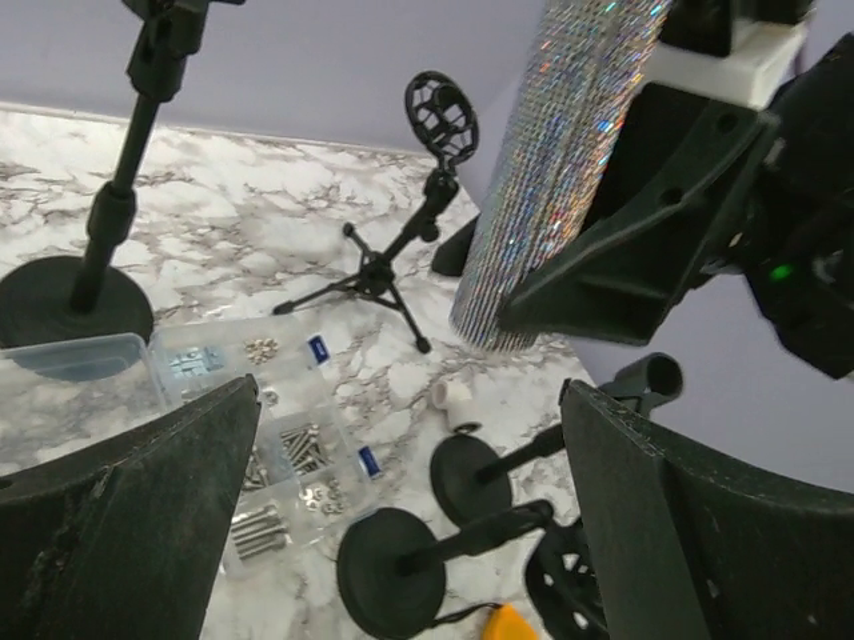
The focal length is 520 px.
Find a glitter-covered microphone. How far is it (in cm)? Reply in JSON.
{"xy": [594, 46], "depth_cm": 16.8}
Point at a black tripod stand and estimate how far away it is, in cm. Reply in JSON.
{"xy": [443, 120], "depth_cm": 51.0}
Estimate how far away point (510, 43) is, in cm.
81.9
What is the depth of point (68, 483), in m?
0.077
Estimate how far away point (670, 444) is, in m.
0.094
